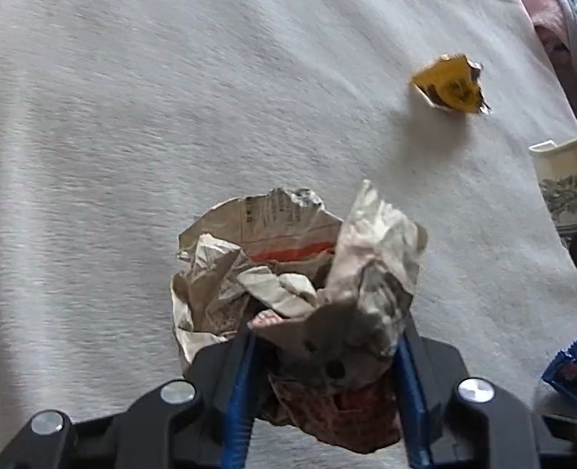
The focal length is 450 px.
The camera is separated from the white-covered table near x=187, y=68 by 26.5 cm.
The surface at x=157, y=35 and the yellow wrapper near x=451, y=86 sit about 21.1 cm from each other.
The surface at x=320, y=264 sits 12.8 cm from the camera.
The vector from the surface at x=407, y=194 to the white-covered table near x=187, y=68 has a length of 16.3 cm.
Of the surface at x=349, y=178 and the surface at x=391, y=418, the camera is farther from the surface at x=349, y=178.
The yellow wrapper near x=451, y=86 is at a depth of 29.3 cm.
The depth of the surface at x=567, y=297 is 28.4 cm.
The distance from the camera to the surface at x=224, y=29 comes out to 28.6 cm.
